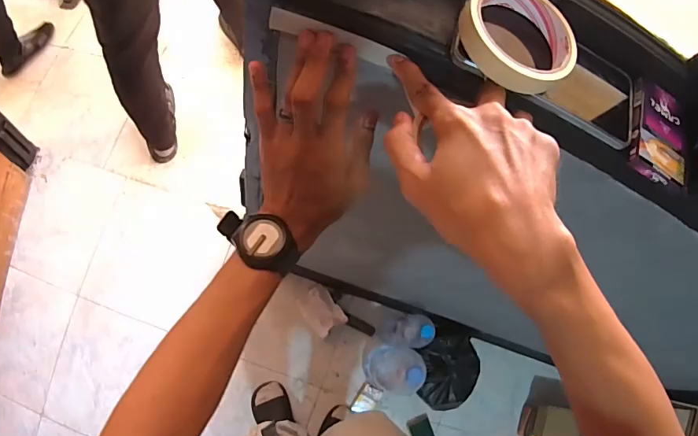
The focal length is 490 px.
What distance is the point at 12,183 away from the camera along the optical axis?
3.993 feet

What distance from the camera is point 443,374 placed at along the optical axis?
134.2 centimetres

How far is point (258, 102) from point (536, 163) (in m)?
0.242

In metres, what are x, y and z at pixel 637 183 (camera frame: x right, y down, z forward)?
(0.257, -0.039, 0.382)

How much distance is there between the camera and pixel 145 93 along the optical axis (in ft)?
3.853

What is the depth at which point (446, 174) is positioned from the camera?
293 mm

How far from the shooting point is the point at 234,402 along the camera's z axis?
1.276 m

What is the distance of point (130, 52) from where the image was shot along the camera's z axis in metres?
1.019

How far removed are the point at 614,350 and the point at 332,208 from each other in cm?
25.9

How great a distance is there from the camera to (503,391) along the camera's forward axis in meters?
1.419

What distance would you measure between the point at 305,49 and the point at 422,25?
0.092 m

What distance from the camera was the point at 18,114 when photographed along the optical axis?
4.698 feet

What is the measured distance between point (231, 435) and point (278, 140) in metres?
1.120

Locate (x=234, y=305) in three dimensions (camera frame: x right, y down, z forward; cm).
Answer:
(-9.3, 7.1, 38.5)

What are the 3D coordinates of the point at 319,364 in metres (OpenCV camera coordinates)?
(-0.085, 0.425, 1.371)

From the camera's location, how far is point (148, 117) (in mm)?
1250
